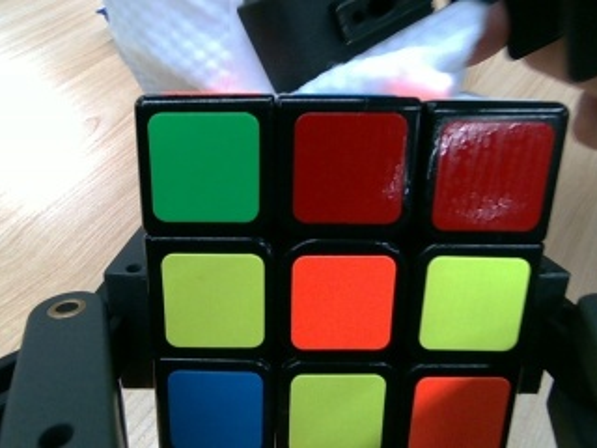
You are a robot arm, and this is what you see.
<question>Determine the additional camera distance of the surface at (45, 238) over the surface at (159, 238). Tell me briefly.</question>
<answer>5.2 inches.</answer>
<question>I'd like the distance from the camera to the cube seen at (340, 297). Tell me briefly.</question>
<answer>Roughly 2.7 inches.</answer>
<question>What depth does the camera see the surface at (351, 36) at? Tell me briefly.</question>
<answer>Around 3.6 inches.</answer>
